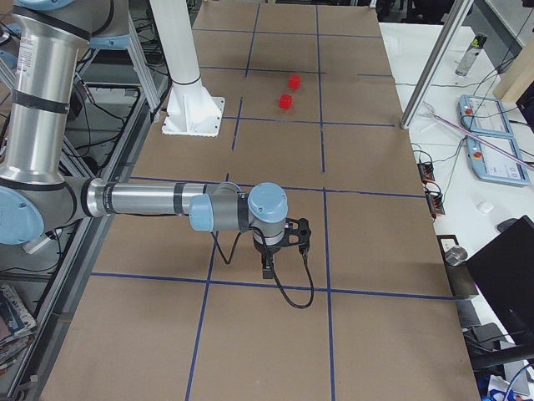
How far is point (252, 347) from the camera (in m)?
0.912
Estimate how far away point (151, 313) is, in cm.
96.7
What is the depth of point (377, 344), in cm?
91.4
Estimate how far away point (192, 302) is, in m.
0.987
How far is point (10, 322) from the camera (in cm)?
152.1
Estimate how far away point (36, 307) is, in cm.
168.4
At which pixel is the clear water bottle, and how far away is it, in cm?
(470, 57), 178.2 cm
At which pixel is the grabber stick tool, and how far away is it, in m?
(520, 159), 1.426 m
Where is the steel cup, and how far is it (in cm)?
(455, 256), 108.9 cm
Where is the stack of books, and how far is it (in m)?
(17, 328), 1.526 m
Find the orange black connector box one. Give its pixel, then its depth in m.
(425, 169), 1.385 m
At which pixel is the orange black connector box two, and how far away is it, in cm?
(434, 198), 129.5 cm
